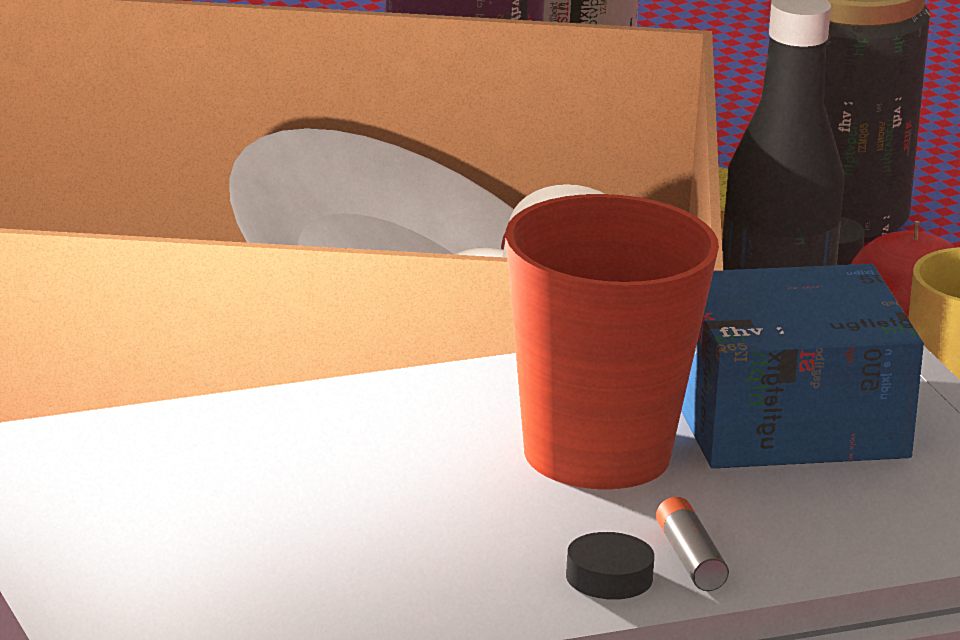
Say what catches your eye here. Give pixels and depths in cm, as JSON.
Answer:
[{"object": "cup", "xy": [605, 332], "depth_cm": 174.7}, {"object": "battery", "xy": [692, 544], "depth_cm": 172.4}]

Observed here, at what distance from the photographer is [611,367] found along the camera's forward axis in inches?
69.13

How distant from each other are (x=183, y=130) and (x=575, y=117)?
21.1cm

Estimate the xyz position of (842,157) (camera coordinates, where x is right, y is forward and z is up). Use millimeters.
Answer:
(204, 2551, 91)

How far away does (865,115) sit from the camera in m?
2.540

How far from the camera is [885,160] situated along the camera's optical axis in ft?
8.395

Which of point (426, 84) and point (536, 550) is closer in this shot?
point (536, 550)

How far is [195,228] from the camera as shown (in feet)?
8.084

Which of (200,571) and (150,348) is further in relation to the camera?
(150,348)

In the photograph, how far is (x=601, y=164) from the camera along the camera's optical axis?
2.440m

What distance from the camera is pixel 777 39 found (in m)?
2.286

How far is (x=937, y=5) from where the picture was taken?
9.560 feet

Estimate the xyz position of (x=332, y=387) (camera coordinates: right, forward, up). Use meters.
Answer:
(-0.060, 1.855, -0.028)

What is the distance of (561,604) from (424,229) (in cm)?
67.8

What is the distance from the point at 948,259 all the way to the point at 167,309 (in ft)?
1.384

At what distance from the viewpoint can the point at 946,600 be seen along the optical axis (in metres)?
1.742

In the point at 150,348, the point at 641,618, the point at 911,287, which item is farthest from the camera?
the point at 911,287

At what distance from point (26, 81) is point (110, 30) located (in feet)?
0.181
